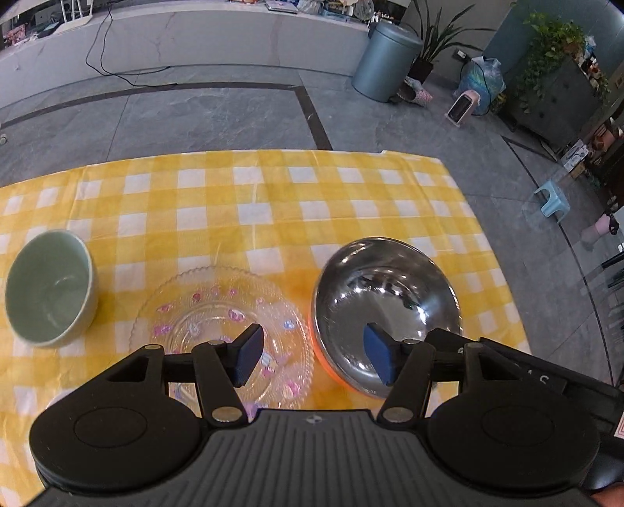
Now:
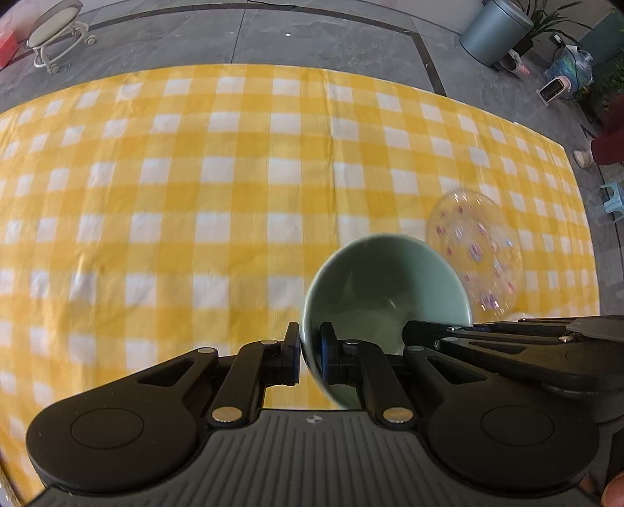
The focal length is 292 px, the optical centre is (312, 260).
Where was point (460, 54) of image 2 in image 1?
[350, 97]
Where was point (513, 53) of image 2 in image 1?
[411, 81]
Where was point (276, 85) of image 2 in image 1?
[43, 196]
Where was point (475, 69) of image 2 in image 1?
[367, 108]
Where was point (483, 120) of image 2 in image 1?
[278, 161]
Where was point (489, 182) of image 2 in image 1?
[268, 242]
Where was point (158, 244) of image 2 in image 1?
out of view
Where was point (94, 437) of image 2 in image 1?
on the gripper
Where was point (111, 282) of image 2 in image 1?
out of view
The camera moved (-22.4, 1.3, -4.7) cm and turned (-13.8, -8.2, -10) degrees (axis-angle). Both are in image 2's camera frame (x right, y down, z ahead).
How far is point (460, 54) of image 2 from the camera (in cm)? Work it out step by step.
Match in image 1: (350, 97)
Lens distortion: too large to triangulate
Depth by eye ≈ 101.3 cm
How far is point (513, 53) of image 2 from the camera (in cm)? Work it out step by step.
Match in image 1: (411, 81)
Lens distortion: too large to triangulate
Depth by eye ≈ 101.0 cm
